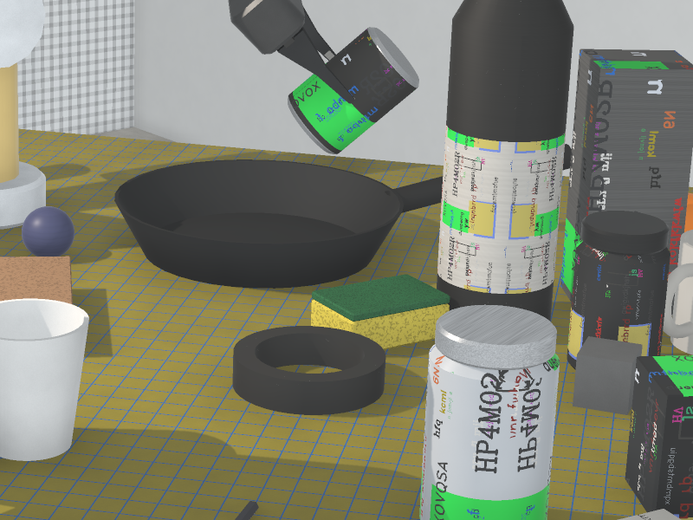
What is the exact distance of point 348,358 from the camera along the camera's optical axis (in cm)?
135.0

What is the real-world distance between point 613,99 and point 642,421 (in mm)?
345

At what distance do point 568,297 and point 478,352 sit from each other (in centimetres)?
47.3

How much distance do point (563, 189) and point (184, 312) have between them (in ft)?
1.637

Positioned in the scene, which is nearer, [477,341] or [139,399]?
[477,341]

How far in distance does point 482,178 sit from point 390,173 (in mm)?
466

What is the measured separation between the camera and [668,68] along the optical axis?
1.432 m

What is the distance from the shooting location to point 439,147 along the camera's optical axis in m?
4.602

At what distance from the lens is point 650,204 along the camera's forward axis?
1.461 m

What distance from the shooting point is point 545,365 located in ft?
3.526

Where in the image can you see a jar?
(489, 415)

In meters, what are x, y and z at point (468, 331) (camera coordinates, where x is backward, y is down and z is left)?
(-1.075, 0.040, -0.068)

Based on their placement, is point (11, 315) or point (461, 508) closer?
point (461, 508)

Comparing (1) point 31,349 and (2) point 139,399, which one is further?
(2) point 139,399

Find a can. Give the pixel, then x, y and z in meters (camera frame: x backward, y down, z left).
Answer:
(365, 80), at (-1.794, -0.168, -0.017)

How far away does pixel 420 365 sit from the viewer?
1372 millimetres

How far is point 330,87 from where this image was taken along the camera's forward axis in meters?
1.804

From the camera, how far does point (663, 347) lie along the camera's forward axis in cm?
142.7

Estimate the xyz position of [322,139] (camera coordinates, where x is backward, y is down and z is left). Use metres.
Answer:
(-1.816, -0.114, 0.023)
